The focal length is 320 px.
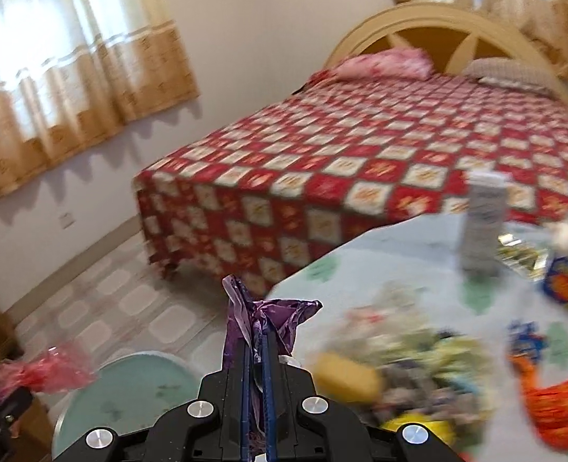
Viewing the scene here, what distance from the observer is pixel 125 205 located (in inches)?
76.85

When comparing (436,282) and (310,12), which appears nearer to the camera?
(436,282)

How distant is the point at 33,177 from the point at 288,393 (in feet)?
6.42

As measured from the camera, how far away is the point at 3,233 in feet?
4.31

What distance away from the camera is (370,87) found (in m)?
1.66

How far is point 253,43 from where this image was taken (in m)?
2.51

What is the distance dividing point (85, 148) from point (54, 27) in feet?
2.65

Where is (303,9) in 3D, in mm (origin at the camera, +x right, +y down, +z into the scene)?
(214, -1870, 2284)

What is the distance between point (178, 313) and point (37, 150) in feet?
3.98

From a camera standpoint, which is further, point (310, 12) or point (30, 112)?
point (310, 12)

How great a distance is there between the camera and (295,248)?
0.80m

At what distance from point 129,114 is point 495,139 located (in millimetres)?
1825

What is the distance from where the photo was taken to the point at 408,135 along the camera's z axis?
0.85 metres

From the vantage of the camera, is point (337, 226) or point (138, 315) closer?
point (337, 226)

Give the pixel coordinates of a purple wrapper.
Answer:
(255, 324)

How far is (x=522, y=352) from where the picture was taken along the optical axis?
0.24 metres

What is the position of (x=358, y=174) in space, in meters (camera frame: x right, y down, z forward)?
(0.159, -0.120, 0.673)

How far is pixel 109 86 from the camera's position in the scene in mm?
1607
